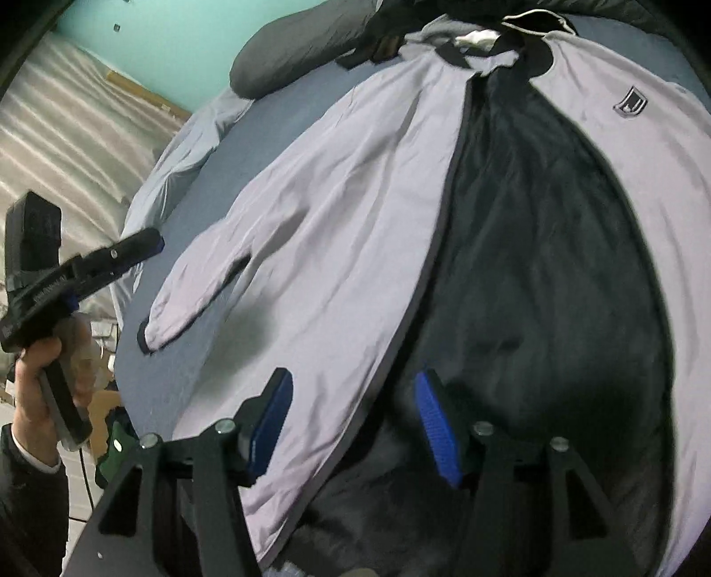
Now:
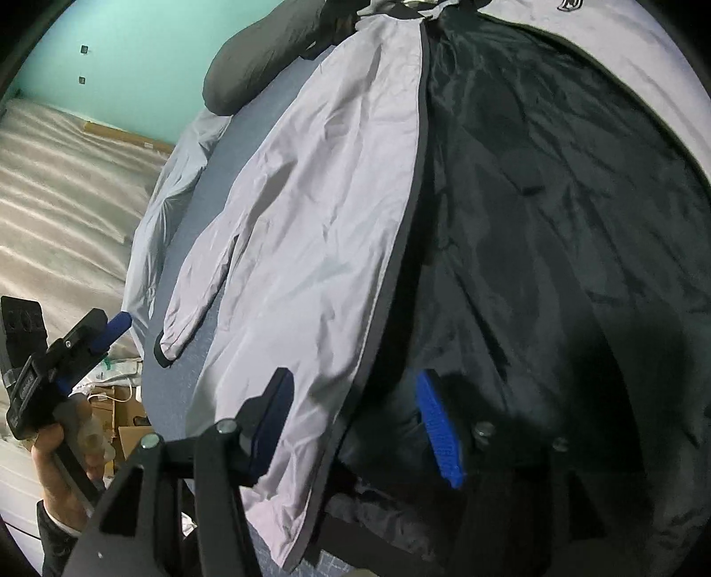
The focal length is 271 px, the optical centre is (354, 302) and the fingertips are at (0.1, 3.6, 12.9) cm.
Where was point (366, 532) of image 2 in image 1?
[317, 553]
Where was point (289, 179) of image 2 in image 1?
[299, 229]
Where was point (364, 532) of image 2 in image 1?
[315, 553]
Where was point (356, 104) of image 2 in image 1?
[380, 164]
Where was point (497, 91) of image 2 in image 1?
[519, 214]
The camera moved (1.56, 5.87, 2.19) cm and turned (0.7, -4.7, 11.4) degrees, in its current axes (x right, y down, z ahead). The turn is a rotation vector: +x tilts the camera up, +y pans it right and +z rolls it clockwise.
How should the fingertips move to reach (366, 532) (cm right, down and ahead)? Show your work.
Match in image 1: (317, 553)
Lens distortion: too large to triangulate
Depth ≈ 11.6 cm
Right of the camera ≈ 0.7 cm
Down from the camera ≈ 13.5 cm
From the fingertips = (right, down, depth) - fingertips = (0.7, 13.5, 11.6) - (0.1, 3.6, 12.9) = (0.6, 9.9, -1.3) cm
Is that point where the fingertips would close? no
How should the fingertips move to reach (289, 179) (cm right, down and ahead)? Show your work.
Match in image 1: (299, 229)
Lens distortion: too large to triangulate
Depth ≈ 23.3 cm
Right of the camera ≈ -6.1 cm
Down from the camera ≈ -11.6 cm
From the fingertips = (right, down, depth) - fingertips = (-6.1, -11.6, 23.3) - (0.1, 3.6, 12.9) = (-6.2, -15.2, 10.4) cm
Is that point where the fingertips would close? no
